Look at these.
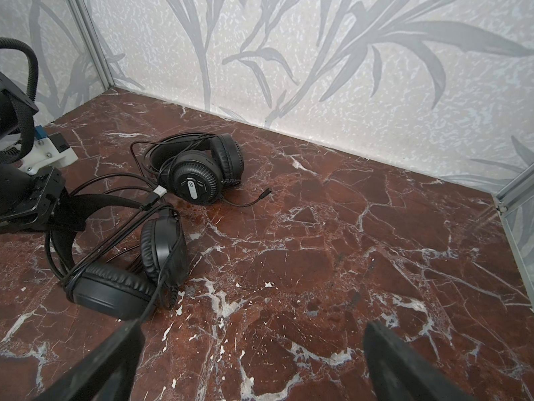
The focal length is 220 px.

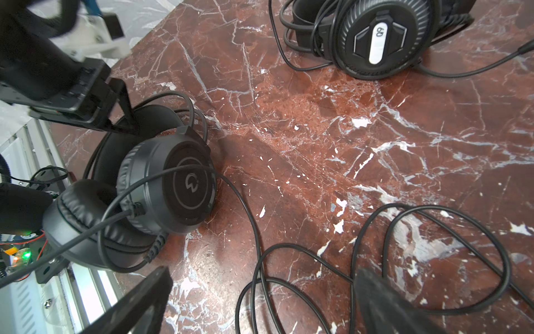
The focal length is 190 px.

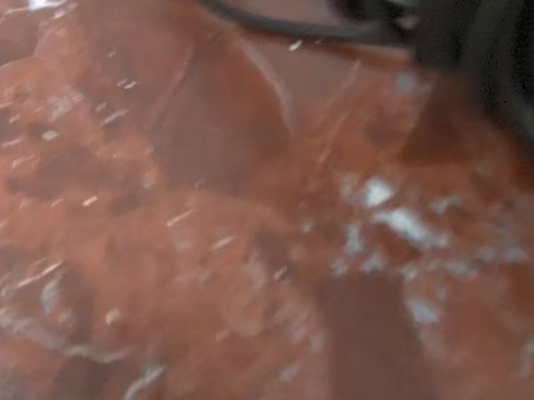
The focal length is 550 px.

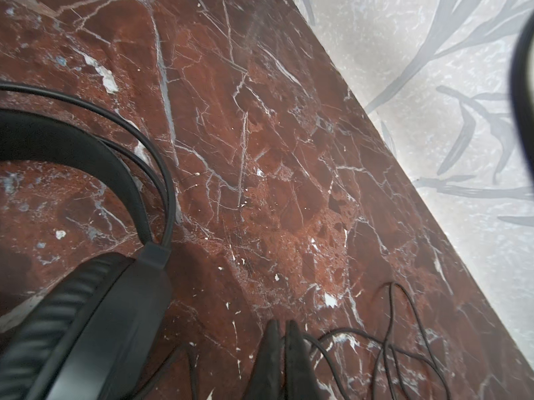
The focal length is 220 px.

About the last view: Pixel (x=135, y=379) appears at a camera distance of 98mm.
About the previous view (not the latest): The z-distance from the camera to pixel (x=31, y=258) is 132mm.
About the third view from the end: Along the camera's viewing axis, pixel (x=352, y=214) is 196mm out.
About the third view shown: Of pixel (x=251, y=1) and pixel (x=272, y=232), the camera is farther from pixel (x=251, y=1).
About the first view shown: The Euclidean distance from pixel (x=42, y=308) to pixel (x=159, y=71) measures 649mm.
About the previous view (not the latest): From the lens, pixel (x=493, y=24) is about 111mm away.
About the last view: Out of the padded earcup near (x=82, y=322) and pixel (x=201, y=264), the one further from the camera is pixel (x=201, y=264).
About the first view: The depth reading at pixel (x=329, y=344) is 328mm.
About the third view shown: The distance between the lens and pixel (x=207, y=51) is 160mm.
